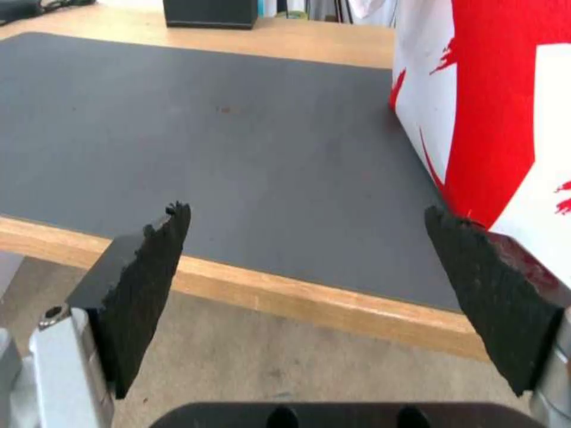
For the point at (493, 86) versus the point at (475, 393), the deeper object is the point at (475, 393).
The point at (516, 350) appears at a camera distance of 8.3 cm.
Along the camera's viewing axis, the point at (443, 368) is 103.6 cm out.
In the depth comparison of the point at (466, 246) and the point at (338, 117), the closer one is the point at (466, 246).
